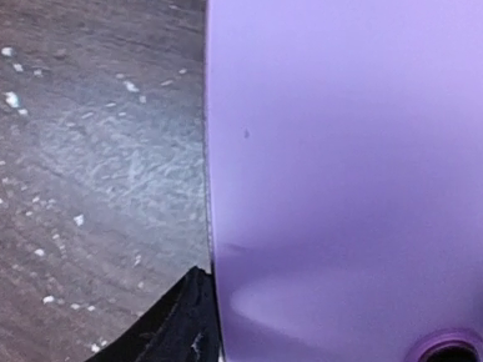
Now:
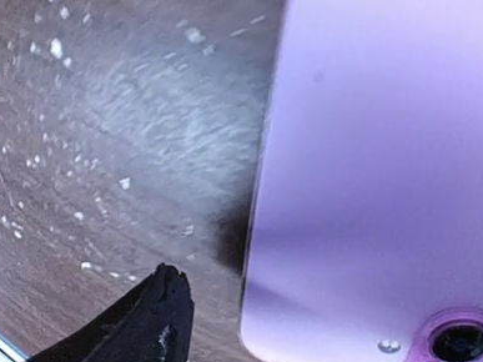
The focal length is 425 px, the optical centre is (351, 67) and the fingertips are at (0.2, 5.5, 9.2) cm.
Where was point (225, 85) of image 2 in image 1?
[159, 129]
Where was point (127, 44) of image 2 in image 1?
[74, 95]
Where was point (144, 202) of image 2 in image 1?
[96, 237]
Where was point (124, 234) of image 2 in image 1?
[81, 267]
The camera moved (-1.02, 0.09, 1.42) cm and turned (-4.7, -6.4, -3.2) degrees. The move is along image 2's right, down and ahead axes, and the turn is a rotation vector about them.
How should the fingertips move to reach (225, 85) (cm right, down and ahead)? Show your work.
In image 1: (159, 129)
Lens distortion: too large to triangulate
Depth ≈ 9.5 cm
Right of the camera = (x - centre x) · depth / focal length = (225 - 351) · 9.5 / 425 = -2.8 cm
Down from the camera = (y - centre y) · depth / focal length = (85 - 67) · 9.5 / 425 = 0.4 cm
From the fingertips = (right, down, depth) - fingertips = (-2.8, 0.4, 9.5) - (0.2, 5.5, 9.2) = (-3.0, -5.1, 0.3) cm
Between the fingers? no
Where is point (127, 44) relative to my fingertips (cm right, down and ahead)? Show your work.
In image 1: (74, 95)
Lens distortion: too large to triangulate
Depth ≈ 9.8 cm
Right of the camera ≈ -5.7 cm
Down from the camera ≈ -0.6 cm
From the fingertips = (right, down, depth) - fingertips = (-5.7, -0.6, 9.8) - (0.2, 5.5, 9.2) = (-5.9, -6.1, 0.6) cm
Between the fingers? no
